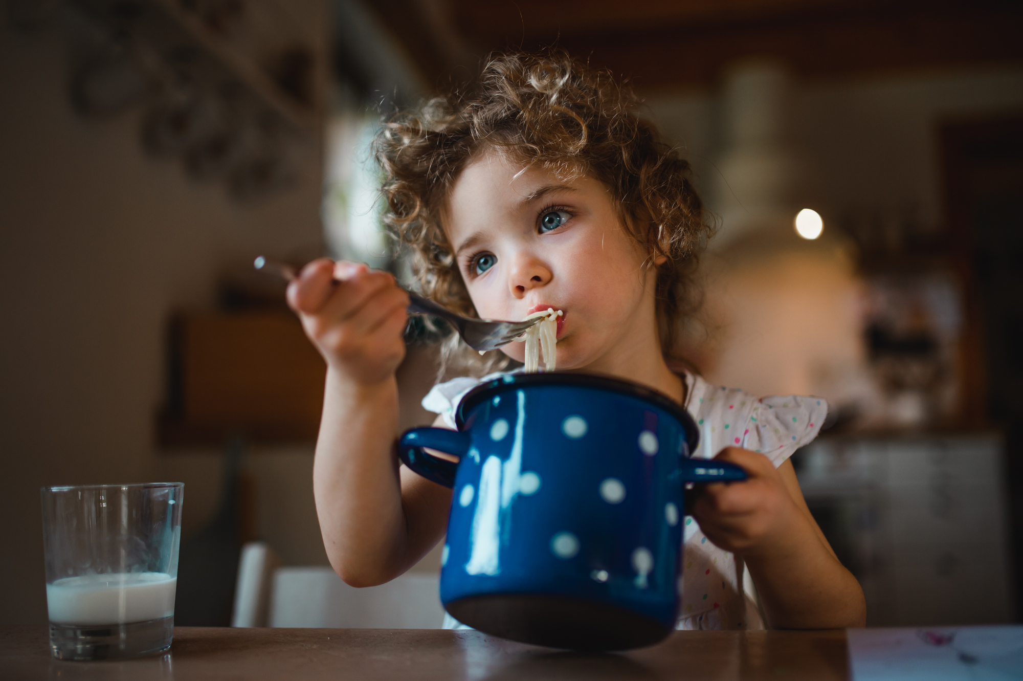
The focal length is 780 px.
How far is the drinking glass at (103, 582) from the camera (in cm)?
42.7
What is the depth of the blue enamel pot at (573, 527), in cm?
37.4
